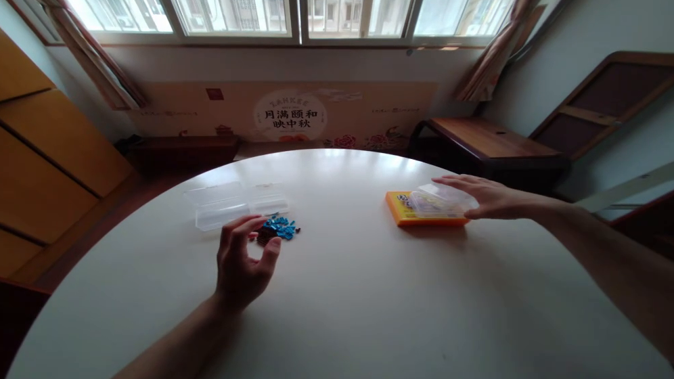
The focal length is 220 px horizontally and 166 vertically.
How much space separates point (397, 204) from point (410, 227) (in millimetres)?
60

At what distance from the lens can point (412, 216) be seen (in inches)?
15.87

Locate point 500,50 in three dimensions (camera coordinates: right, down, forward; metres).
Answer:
(1.065, -1.211, 1.446)

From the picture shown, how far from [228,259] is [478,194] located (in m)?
0.369

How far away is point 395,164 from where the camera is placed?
270.9 centimetres

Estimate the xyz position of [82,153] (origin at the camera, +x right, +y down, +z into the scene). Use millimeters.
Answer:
(-1307, -245, 1011)

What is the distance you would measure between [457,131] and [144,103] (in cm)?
221.7

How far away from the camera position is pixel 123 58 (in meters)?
1.192

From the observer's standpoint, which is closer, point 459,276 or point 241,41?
point 459,276

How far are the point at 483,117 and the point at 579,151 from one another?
78.6cm

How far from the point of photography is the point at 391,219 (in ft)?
1.382

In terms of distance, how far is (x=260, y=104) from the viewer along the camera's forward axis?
1.590 meters

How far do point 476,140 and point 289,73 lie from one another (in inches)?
54.42

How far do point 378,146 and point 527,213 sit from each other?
1.927 metres

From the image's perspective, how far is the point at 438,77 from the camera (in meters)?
1.637

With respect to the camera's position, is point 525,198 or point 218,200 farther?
point 218,200

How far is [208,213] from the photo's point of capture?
1.290ft

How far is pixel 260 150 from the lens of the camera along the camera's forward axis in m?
1.883

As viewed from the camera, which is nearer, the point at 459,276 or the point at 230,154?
the point at 459,276

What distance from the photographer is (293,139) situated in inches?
75.70

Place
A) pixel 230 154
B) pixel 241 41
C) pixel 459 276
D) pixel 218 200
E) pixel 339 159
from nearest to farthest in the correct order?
pixel 459 276 → pixel 218 200 → pixel 241 41 → pixel 230 154 → pixel 339 159

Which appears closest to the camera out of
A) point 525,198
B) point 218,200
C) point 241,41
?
point 525,198

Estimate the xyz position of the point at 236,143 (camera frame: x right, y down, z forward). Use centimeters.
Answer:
(-89.7, -55.2, 184.6)
